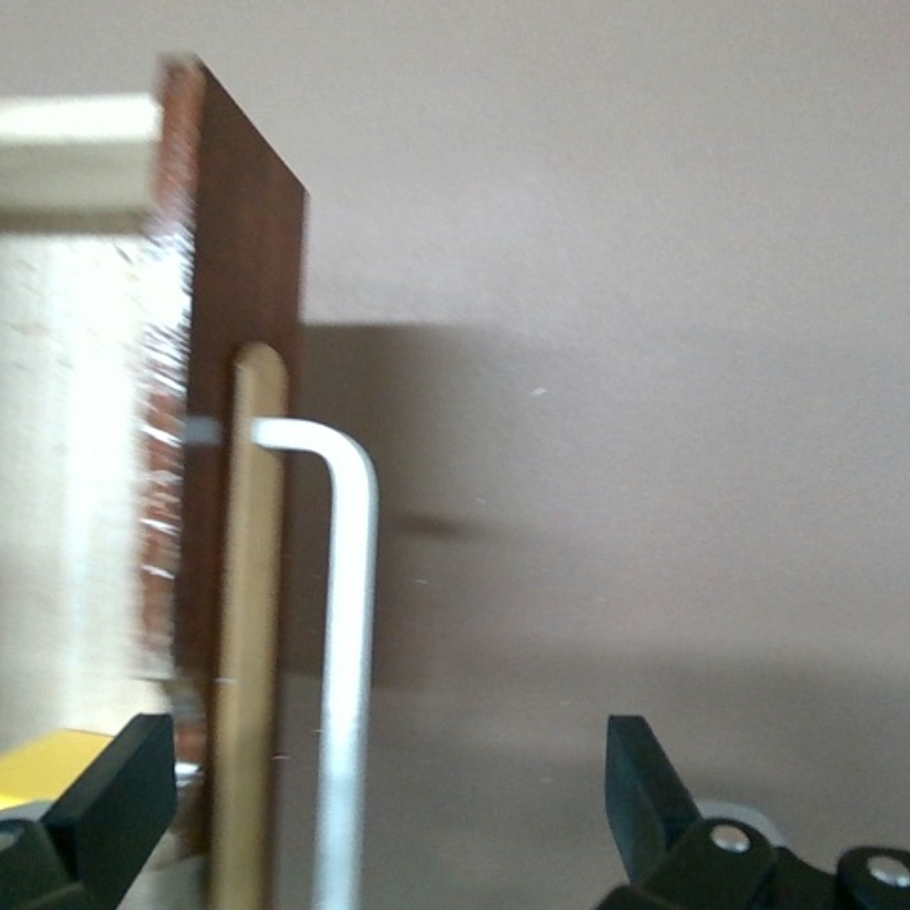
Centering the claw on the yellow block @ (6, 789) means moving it 107 millimetres left and 30 millimetres down.
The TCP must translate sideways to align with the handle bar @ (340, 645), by 16 millimetres left.
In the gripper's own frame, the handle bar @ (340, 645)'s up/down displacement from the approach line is 11 millimetres up.
